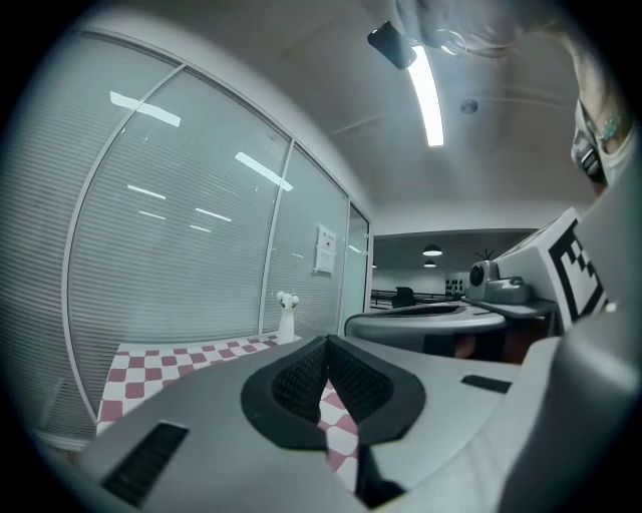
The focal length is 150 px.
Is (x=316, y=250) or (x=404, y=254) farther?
(x=404, y=254)

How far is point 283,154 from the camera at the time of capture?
107.8 centimetres

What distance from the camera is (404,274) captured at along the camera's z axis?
4338 millimetres

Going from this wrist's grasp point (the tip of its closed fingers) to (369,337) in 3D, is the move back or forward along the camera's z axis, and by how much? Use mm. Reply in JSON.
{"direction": "back", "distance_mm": 18}

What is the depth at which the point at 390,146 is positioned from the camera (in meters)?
1.897

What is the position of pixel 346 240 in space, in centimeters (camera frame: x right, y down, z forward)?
(28.6, -23.3, 188.6)

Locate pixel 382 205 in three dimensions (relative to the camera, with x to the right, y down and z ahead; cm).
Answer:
(111.3, -101.8, 267.6)

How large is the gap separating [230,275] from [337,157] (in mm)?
1848

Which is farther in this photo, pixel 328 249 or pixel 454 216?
pixel 454 216

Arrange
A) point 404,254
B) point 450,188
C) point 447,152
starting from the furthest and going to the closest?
point 404,254, point 450,188, point 447,152

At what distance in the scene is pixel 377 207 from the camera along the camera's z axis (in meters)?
2.729

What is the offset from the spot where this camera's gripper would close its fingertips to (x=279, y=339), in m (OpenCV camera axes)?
(-0.257, 0.394, 0.660)

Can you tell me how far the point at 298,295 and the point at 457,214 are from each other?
2.598 meters

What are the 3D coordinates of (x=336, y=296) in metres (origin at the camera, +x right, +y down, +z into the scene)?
(0.144, 0.423, 1.701)

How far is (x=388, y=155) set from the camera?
2.081 meters

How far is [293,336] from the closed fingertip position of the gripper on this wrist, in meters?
0.811

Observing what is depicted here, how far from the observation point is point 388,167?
235.4cm

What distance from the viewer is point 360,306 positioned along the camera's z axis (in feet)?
7.770

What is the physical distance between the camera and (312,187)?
54.15 inches

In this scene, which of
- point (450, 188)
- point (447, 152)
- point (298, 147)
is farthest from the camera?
point (450, 188)

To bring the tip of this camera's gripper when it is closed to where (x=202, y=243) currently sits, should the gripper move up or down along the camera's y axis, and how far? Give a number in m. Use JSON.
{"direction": "up", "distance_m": 0.133}

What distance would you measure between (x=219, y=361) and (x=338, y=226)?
1.620 metres

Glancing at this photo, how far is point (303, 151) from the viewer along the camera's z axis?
1248mm

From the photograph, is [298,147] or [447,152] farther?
[447,152]

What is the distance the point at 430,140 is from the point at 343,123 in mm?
1093

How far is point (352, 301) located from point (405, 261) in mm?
2814

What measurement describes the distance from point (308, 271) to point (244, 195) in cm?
78.7
